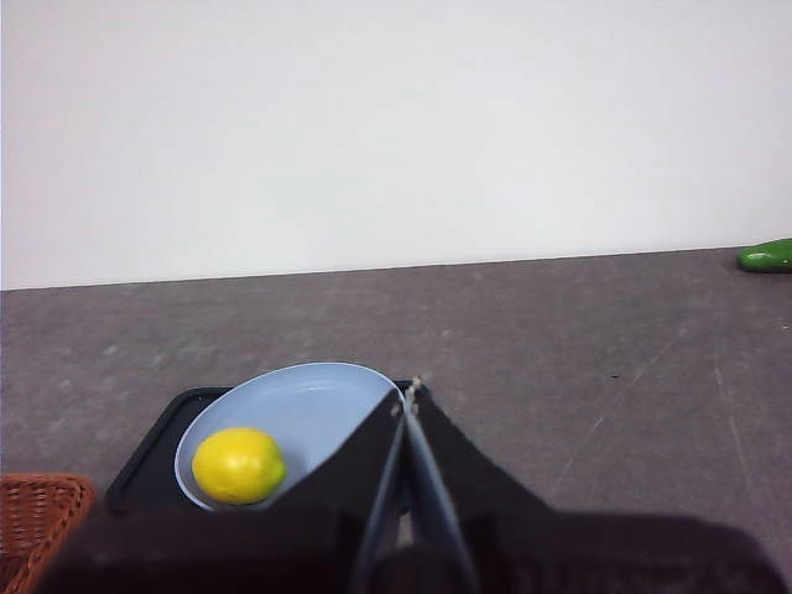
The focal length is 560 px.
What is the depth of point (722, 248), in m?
0.766
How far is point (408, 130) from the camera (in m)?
0.733
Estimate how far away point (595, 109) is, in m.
0.701
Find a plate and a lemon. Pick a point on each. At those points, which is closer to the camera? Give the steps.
Plate: at (309, 402), depth ≈ 54.3 cm
Lemon: at (238, 464), depth ≈ 41.5 cm
Comparison: 41.5 < 54.3
Closer: lemon
